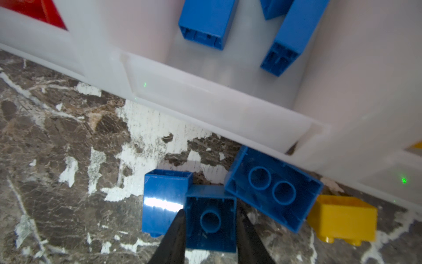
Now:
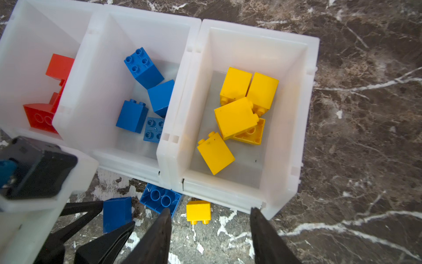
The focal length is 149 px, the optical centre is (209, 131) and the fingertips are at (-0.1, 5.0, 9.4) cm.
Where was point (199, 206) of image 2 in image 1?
[356, 211]
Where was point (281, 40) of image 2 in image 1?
out of view
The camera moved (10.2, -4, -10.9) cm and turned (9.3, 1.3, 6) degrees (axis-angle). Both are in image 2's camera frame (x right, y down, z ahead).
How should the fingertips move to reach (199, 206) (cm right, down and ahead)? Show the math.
Same point in image 1: (356, 211)
Lens distortion: small
With the camera's turn undone = (356, 211) rotated by (-9.3, -1.3, -6) degrees = (373, 225)
Shift in x = 373 - 199 = 174 px
Pixels from centre = 373 - 209 = 164 px
Depth = (focal length · move right - pixels from centre · move ahead) / shift = (149 · 10.2 - 164 · (-10.9)) / 174 = (1519.8 - (-1787.6)) / 174 = 3307.4 / 174 = 19.0 cm
Right of the camera ≈ -1.3 cm
Down from the camera ≈ 8.9 cm
Offset = (right, down, depth) - fingertips = (-1.3, 8.9, 19.0) - (-0.1, 5.0, 9.4) = (-1.2, 3.9, 9.6) cm
Between the fingers? no
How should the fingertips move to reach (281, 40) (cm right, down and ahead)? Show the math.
Same point in image 1: out of view, so can't triangulate
Estimated depth ≈ 14.7 cm
Right of the camera ≈ 7.1 cm
Down from the camera ≈ -8.5 cm
Offset = (right, down, depth) - fingertips = (7.1, -8.5, 14.7) - (-0.1, 5.0, 9.4) = (7.2, -13.5, 5.3) cm
Between the fingers? no
